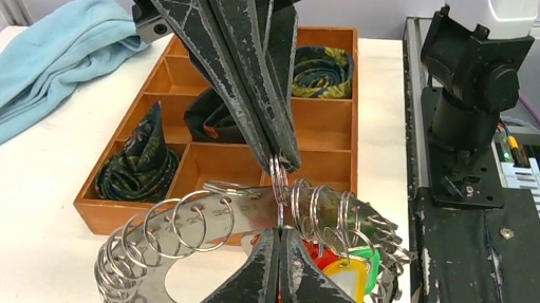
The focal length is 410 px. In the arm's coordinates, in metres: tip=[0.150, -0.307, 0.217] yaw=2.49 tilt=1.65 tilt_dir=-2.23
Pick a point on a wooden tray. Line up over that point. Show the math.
Wooden tray: pixel (326, 121)
Where the gripper would land: (279, 237)
Error right in the image ≈ 0.036 m
Error up in the image ≈ 0.294 m
Image right, in the arm's axes = (cos(yaw), sin(yaw)) = (cos(2.49), sin(2.49)) = (-0.795, 0.606)
Image up, in the arm's axes = (-sin(yaw), cos(yaw)) = (-0.606, -0.795)
Move = error right × image right + error up × image up = 0.036 × (-0.795, 0.606) + 0.294 × (-0.606, -0.795) = (-0.207, -0.212) m
Target = tip + move = (0.150, -0.307) + (-0.207, -0.212) = (-0.057, -0.519) m
Length of the move = √((-0.207)² + (-0.212)²) = 0.296 m
Lined up before moving (within 0.02 m)? 0.296 ≥ 0.02, so no
